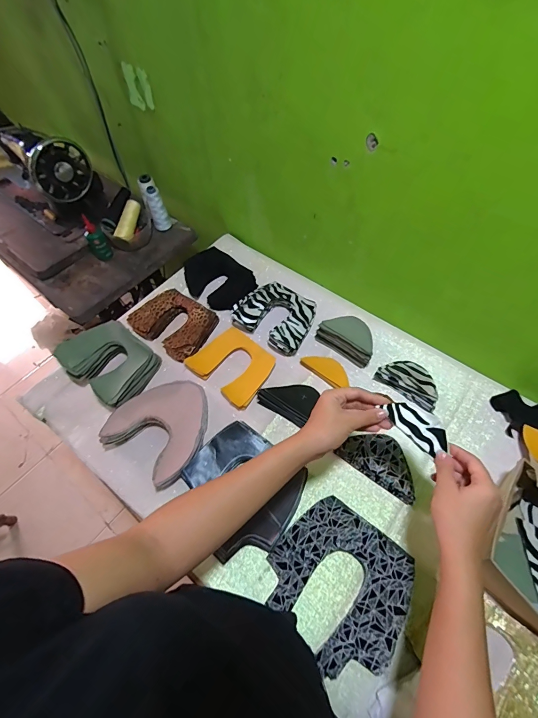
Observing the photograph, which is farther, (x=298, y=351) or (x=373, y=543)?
(x=298, y=351)

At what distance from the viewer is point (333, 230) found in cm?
68.5

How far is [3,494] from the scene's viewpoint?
4.393ft

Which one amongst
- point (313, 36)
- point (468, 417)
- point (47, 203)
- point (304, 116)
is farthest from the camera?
point (47, 203)

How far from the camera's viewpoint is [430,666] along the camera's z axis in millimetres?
321

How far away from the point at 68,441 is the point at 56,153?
666mm

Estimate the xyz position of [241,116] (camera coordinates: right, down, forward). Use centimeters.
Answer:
(-5.4, -47.1, 67.5)

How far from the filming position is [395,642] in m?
0.460

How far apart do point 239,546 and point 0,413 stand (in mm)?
1563

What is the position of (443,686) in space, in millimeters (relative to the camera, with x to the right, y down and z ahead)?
(153, 288, 305)

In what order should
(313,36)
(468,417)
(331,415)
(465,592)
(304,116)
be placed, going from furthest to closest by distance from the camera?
(468,417) → (304,116) → (313,36) → (331,415) → (465,592)

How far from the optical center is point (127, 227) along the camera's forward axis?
90.3 centimetres

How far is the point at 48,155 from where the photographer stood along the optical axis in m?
0.802

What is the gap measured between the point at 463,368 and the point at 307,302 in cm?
33.6

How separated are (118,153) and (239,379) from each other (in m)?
0.813

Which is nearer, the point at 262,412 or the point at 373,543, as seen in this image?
the point at 373,543

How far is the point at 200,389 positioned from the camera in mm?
647

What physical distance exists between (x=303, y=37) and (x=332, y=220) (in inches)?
10.57

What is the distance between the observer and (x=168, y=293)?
78.2 cm

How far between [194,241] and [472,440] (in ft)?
2.695

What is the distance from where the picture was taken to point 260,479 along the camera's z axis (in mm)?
405

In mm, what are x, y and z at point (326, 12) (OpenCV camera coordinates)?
(75, -453, 454)

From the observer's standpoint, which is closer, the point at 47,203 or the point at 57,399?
the point at 57,399
